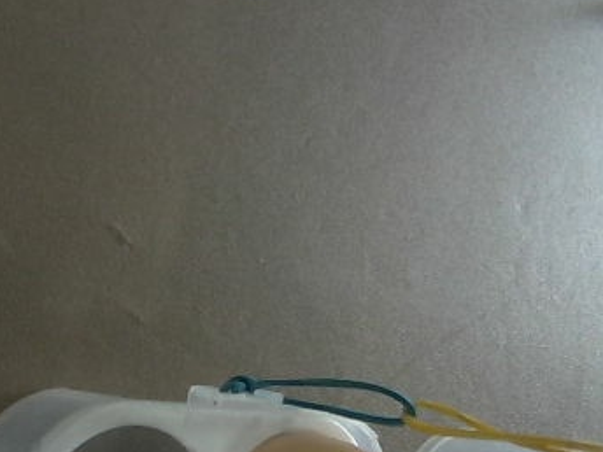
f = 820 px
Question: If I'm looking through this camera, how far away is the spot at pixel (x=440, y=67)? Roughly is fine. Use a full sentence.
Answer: The spot at pixel (x=440, y=67) is at a depth of 29 centimeters.

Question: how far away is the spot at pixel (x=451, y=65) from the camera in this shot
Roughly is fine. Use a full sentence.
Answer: The spot at pixel (x=451, y=65) has a depth from the camera of 29 centimeters.

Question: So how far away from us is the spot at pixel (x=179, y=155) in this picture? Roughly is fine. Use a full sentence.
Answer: In camera coordinates, the spot at pixel (x=179, y=155) has a depth of 22 centimeters.

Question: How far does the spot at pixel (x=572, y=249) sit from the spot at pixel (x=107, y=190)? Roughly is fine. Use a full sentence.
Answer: The straight-line distance between the spot at pixel (x=107, y=190) and the spot at pixel (x=572, y=249) is 21 centimeters.

